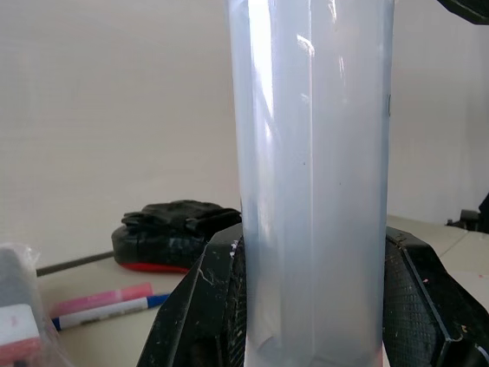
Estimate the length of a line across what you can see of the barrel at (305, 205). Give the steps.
Actual span ~ 3.2 cm
Edges: (241, 205), (386, 205)
Apparent span = 386 - 241 = 145 px
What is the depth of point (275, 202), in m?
0.072
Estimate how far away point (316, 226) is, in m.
0.070
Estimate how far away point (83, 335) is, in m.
0.340
